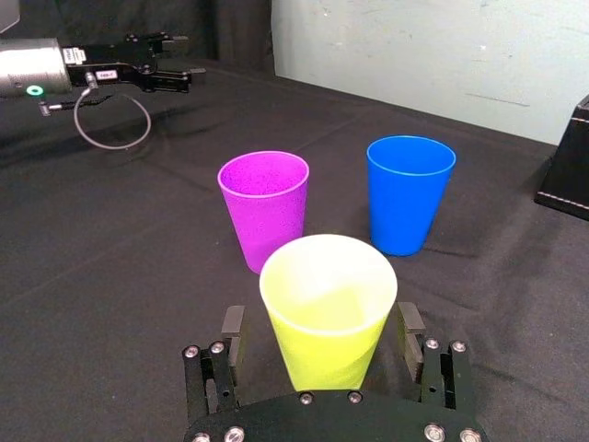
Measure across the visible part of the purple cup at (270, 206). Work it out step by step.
True span ≈ 5.4 cm
Edge pixels: (232, 220), (306, 194)
Span in the image = √((306 − 232)² + (220 − 194)²) = 78 px
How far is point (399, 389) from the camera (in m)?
0.211
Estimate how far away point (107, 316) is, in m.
0.260
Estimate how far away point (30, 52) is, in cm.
37.2
